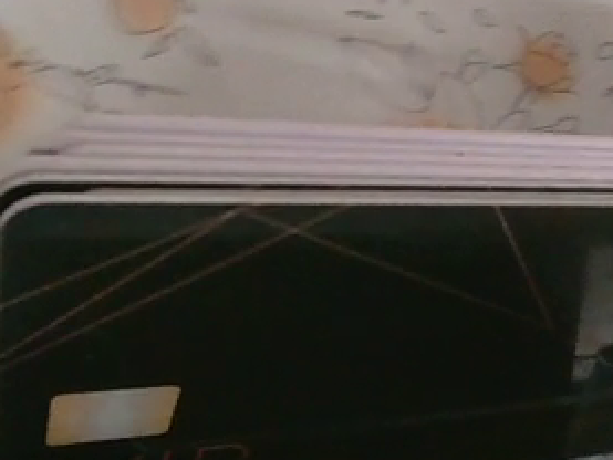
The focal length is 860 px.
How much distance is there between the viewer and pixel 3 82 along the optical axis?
173 millimetres

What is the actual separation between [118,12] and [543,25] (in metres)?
0.111

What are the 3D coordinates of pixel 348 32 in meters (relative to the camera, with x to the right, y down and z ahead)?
(0.010, -0.047, 0.203)

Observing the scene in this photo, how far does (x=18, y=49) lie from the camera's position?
0.175 meters

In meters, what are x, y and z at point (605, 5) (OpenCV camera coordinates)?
(0.084, -0.063, 0.236)

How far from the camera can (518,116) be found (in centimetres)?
21.7

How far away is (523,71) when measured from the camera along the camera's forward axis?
220 mm

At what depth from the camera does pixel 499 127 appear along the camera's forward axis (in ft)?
0.702

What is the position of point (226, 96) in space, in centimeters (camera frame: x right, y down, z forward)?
(-1.7, -2.9, 18.9)

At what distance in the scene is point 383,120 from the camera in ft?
0.662

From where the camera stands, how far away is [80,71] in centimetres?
17.9

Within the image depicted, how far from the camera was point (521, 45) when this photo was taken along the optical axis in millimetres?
222

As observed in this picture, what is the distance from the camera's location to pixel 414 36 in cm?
21.0
